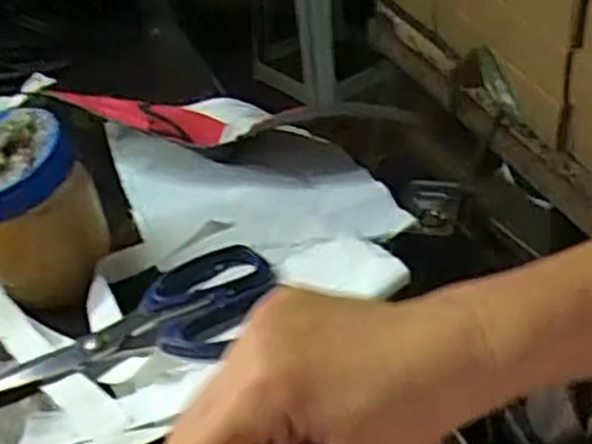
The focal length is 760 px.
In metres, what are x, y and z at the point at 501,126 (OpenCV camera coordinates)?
(0.309, -0.143, 1.125)

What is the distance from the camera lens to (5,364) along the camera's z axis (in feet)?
1.362

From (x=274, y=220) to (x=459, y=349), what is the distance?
0.853ft

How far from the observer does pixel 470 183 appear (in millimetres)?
1329

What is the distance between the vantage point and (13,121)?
1.518ft

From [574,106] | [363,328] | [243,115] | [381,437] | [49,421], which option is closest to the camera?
[381,437]

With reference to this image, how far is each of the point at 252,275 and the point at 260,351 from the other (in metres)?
0.203

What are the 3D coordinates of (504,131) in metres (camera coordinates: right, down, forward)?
(0.314, -0.136, 1.129)

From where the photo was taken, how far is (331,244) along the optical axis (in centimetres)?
48.0

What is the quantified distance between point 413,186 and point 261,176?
85.0 cm

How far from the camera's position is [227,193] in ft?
1.791

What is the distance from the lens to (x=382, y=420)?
25.0 centimetres

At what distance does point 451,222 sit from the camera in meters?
1.309

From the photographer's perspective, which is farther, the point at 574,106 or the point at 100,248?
the point at 574,106

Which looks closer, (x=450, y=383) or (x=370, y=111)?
(x=450, y=383)

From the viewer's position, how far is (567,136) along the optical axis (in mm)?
1000

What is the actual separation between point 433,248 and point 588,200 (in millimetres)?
364

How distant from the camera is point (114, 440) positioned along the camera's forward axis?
0.365 metres

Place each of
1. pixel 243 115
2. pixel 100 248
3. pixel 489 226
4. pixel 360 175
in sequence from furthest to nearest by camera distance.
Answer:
pixel 489 226
pixel 243 115
pixel 360 175
pixel 100 248

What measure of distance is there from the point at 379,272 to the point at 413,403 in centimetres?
20.4

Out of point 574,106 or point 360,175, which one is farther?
point 574,106

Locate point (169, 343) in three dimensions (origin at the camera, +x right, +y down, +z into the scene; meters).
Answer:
(-0.067, 0.066, 0.414)

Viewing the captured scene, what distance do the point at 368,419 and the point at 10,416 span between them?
21.7 centimetres
